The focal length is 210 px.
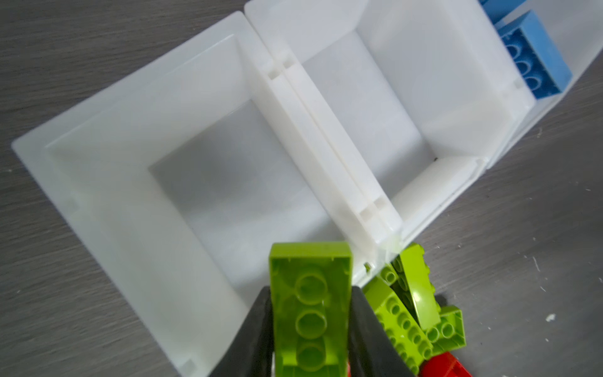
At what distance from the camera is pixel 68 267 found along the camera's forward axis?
0.522 feet

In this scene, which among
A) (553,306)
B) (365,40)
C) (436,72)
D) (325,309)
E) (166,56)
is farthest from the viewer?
(553,306)

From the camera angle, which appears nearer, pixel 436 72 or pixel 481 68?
pixel 481 68

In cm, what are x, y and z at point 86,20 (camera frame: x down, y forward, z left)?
(-12.0, 16.9, 18.0)

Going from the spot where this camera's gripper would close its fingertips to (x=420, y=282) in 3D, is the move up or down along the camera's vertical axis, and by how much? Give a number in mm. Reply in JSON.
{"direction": "down", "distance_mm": 28}

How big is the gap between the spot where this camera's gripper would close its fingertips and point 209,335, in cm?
6.5

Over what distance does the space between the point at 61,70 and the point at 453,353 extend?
0.416 m

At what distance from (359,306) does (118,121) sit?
13.9cm

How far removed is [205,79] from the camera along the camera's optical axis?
12.3 cm

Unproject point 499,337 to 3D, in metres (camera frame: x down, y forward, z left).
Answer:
(0.154, 0.218, -0.197)

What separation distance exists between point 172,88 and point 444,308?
27.3 cm

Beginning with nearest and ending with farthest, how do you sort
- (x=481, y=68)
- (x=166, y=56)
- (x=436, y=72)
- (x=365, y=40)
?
(x=166, y=56) → (x=481, y=68) → (x=436, y=72) → (x=365, y=40)

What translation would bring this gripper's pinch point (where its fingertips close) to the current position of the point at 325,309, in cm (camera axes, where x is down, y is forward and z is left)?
(-0.5, -1.5, -0.7)

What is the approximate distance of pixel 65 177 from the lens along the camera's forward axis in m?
0.095

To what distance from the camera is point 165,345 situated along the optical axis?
98 mm

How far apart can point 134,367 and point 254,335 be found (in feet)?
0.586

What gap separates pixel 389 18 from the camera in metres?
0.168

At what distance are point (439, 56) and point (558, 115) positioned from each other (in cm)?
21.9

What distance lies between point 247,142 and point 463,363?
11.44 inches

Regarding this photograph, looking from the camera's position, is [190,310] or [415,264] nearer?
[190,310]

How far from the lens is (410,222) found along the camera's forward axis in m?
0.158

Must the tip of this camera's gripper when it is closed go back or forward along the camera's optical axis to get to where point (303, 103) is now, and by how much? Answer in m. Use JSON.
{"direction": "forward", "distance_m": 0.019}

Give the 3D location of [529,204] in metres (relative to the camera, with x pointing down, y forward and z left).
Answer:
(0.026, 0.233, -0.244)

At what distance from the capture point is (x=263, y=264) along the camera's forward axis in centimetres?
17.9

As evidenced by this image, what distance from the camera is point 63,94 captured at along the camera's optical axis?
0.164 metres

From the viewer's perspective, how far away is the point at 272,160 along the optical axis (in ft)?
0.608
